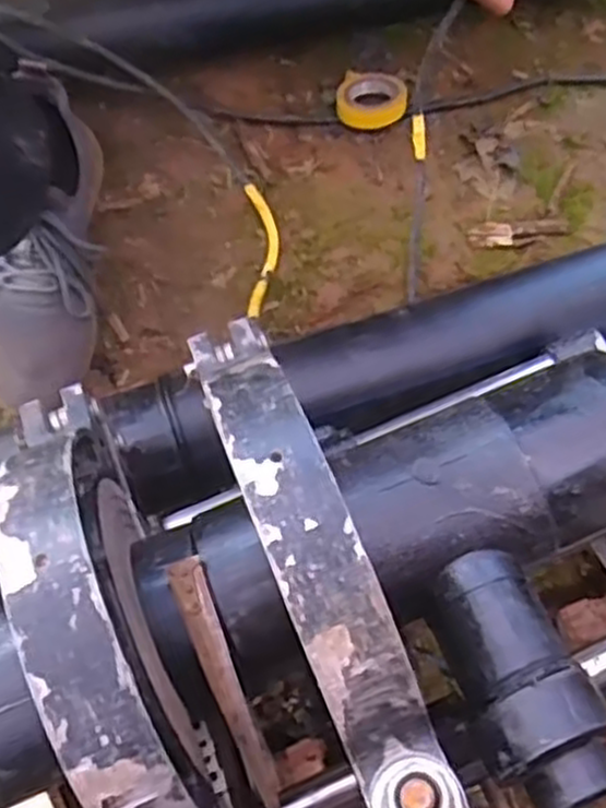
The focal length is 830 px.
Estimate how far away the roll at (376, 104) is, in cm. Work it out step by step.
Endpoints: (335, 100), (408, 100)
True size ≈ 7.0 cm
Size in pixels = 408 - 335 = 73 px
Depth = focal length × true size / size in pixels = 830 × 7.0 / 73 = 79.6 cm
